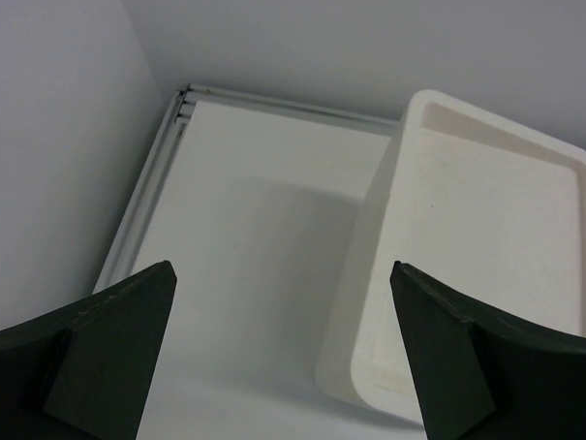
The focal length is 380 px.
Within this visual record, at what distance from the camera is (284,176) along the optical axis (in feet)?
2.007

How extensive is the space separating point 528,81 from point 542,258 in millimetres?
379

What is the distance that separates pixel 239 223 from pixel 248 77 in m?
0.279

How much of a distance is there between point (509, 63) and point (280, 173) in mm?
378

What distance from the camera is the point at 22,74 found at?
16.75 inches

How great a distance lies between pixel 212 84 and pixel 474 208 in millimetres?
548

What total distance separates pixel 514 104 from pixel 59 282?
75.9 centimetres

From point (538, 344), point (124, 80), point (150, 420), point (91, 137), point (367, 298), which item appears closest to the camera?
point (538, 344)

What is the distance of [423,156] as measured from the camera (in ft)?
1.161

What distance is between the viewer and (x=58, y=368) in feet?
0.258

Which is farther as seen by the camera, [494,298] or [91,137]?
[91,137]

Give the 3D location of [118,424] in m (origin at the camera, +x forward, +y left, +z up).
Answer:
(0.104, 0.048, -0.056)

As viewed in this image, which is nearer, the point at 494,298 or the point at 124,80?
the point at 494,298

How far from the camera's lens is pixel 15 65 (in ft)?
1.361

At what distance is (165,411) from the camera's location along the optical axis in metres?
0.478

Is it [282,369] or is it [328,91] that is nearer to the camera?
[282,369]

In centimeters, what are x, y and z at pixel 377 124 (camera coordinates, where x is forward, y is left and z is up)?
(66.9, -14.9, 16.9)

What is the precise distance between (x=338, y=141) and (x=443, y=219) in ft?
1.126

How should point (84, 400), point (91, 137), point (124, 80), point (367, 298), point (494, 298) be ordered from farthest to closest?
point (124, 80), point (91, 137), point (494, 298), point (367, 298), point (84, 400)

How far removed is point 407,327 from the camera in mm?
128

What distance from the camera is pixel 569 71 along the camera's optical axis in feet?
1.772

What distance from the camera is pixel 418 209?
1.093 ft

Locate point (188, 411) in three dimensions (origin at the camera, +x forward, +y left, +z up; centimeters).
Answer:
(47.8, 13.2, -24.3)
